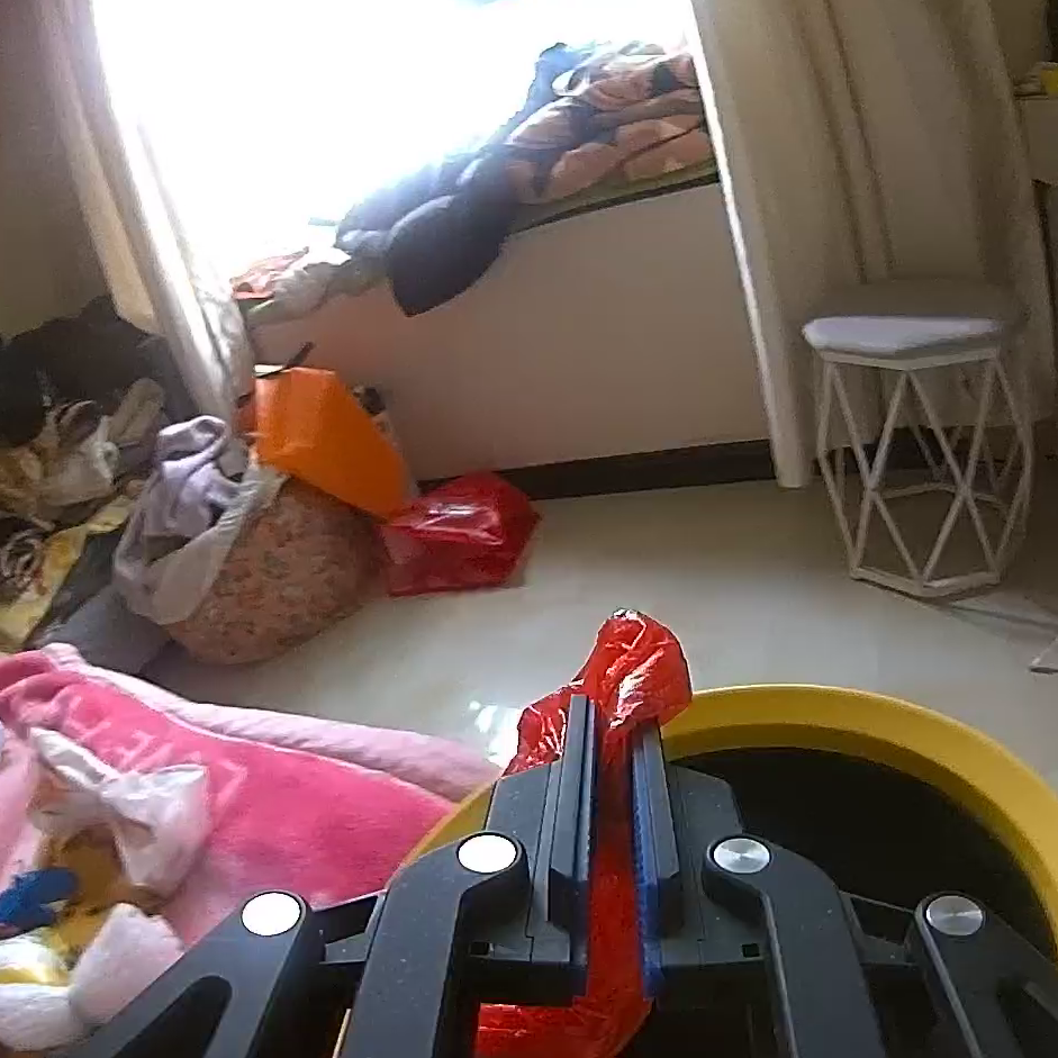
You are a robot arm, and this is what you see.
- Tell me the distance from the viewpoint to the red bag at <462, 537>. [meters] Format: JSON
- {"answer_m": 1.461}
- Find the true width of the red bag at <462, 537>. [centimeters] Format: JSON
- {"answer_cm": 35.5}
